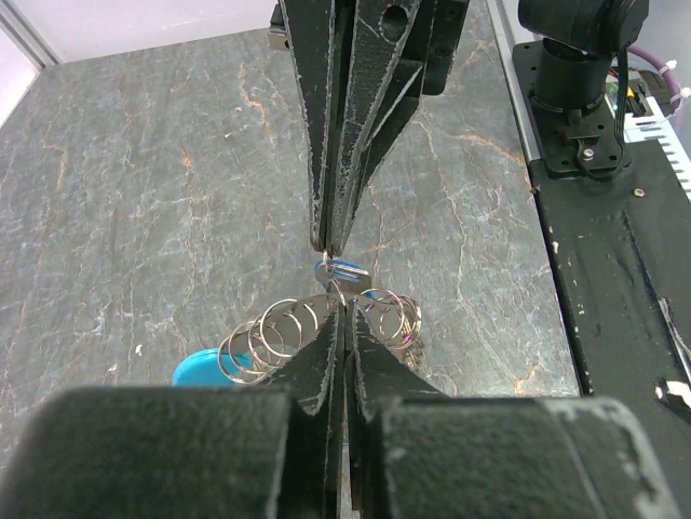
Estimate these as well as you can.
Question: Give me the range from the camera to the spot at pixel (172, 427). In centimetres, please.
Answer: 3.2 centimetres.

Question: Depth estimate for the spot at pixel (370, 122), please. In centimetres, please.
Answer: 13.7 centimetres.

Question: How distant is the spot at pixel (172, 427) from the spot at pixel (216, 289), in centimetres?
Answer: 37.0 centimetres.

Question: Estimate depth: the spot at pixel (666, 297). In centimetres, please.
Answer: 30.2 centimetres.

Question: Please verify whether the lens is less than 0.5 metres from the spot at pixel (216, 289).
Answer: Yes.

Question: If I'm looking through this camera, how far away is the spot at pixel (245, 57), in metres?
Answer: 0.587 metres.

